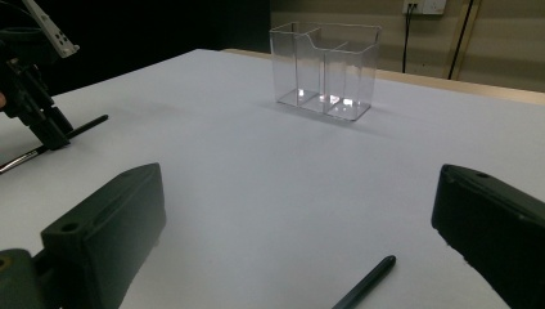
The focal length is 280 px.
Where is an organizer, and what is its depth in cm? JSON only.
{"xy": [324, 53], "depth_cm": 32.4}
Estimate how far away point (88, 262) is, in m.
0.054
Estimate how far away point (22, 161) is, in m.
0.334
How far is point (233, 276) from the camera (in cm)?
19.2
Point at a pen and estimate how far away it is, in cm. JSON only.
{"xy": [369, 281], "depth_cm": 17.6}
